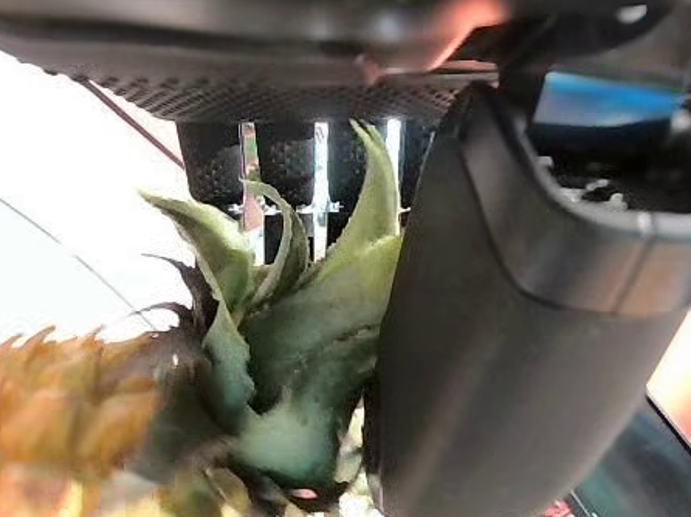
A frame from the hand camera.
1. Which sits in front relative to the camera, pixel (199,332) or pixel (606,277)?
The closer one is pixel (606,277).
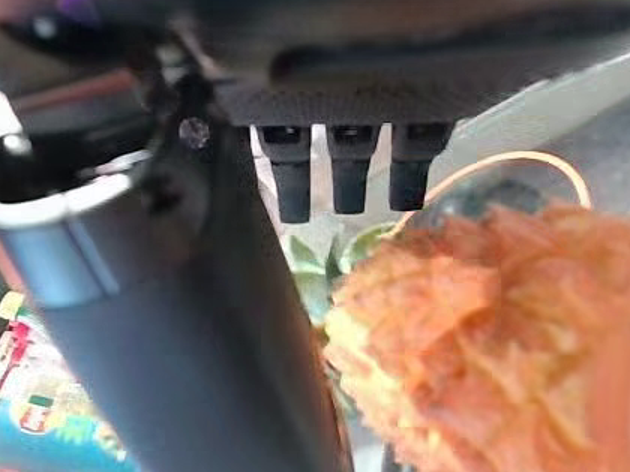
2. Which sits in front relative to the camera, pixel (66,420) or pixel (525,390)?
The closer one is pixel (525,390).
